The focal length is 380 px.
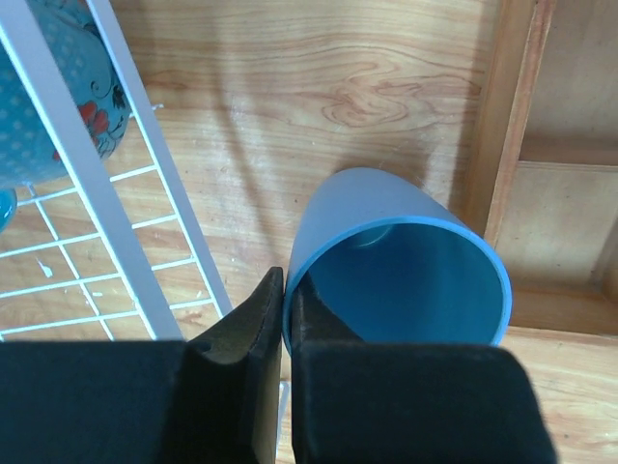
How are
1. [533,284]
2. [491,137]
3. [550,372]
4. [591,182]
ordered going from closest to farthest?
[491,137] < [591,182] < [533,284] < [550,372]

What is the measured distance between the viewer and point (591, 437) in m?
0.268

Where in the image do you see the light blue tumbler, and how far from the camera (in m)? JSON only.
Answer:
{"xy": [407, 261], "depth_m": 0.190}

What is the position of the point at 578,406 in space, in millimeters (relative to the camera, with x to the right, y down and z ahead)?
(190, 123, 259)

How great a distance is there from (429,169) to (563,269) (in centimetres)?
10.1

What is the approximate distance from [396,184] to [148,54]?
0.159 meters

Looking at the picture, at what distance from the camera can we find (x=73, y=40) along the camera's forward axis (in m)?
0.142

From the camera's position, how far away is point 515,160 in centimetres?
15.9

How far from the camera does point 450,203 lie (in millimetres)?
218

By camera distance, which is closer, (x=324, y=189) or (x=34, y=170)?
(x=34, y=170)

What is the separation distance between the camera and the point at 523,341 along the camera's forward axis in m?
0.246

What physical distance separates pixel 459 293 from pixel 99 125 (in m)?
0.163

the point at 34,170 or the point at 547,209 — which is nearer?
the point at 34,170

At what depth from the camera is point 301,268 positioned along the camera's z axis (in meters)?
0.116

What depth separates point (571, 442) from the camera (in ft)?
0.892

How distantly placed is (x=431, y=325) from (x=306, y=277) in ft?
0.199

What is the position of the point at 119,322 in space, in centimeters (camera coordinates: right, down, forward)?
(-14.5, 7.2, 28.9)

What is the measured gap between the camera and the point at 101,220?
12.7 cm
